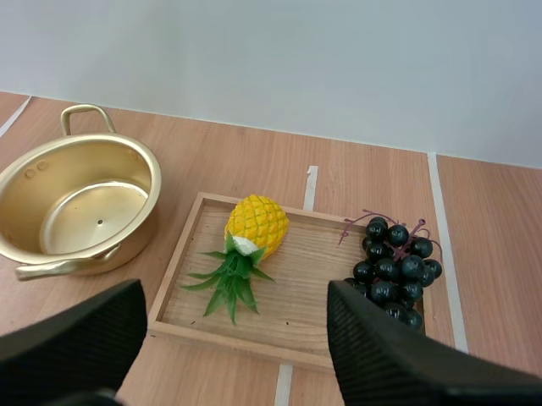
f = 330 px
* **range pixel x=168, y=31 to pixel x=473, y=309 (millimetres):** 462
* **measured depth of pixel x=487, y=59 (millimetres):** 350
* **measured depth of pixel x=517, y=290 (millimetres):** 352
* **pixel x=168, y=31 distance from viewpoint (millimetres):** 387
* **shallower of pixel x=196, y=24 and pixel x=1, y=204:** pixel x=1, y=204
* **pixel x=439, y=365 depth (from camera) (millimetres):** 60
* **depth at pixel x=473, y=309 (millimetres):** 339
